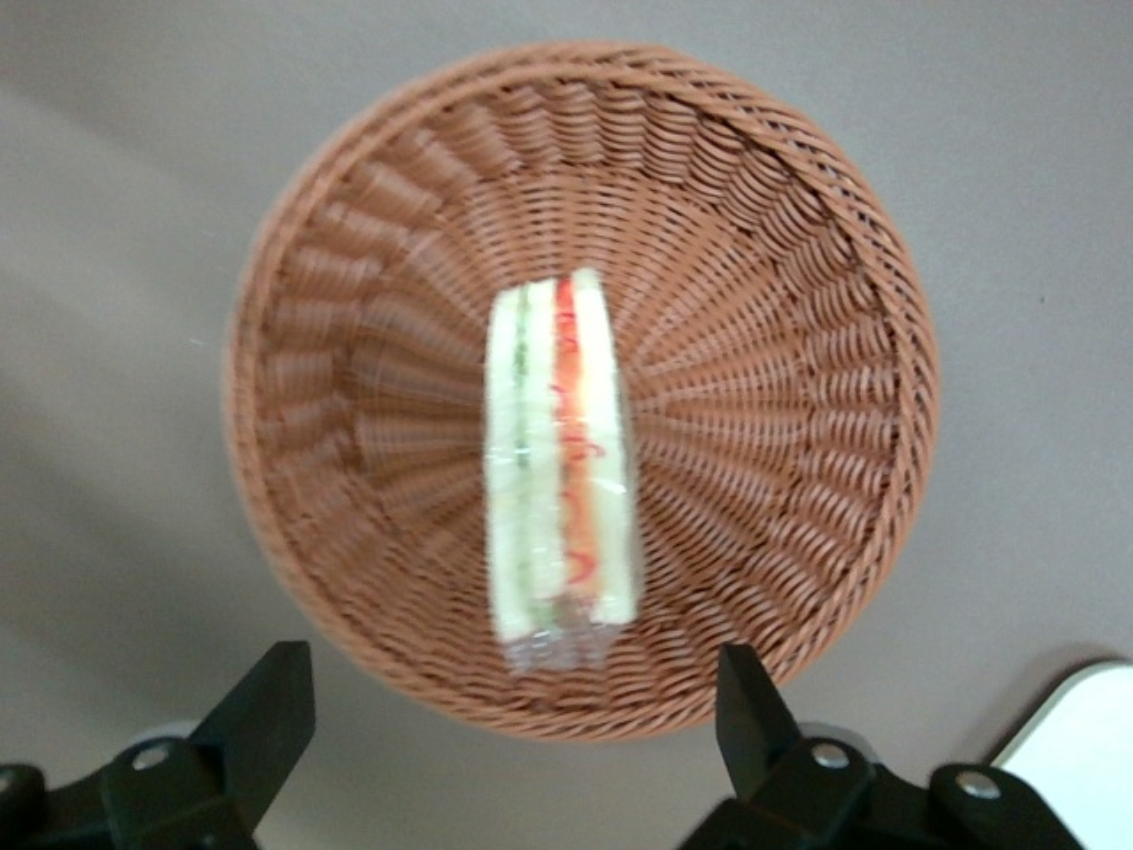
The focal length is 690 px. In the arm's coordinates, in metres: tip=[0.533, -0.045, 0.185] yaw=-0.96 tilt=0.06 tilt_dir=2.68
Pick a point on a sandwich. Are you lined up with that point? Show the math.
Sandwich: pixel (560, 475)
Spot straight below the gripper: (543, 556)
Error right in the picture ≈ 0.005 m
Error up in the picture ≈ 0.022 m
Picture right, in the arm's axes = (cos(yaw), sin(yaw)) = (cos(-0.96), sin(-0.96)) = (0.574, -0.819)
Picture up, in the arm's axes = (-sin(yaw), cos(yaw)) = (0.819, 0.574)
Move = error right * picture right + error up * picture up = 0.005 * (0.574, -0.819) + 0.022 * (0.819, 0.574) = (0.021, 0.009) m
Goal = tip + move = (0.533, -0.045) + (0.021, 0.009) = (0.554, -0.036) m
Distance to move = sqrt(0.021^2 + 0.009^2) = 0.023 m
Lined up (within 0.02 m)? 0.023 >= 0.02, so no
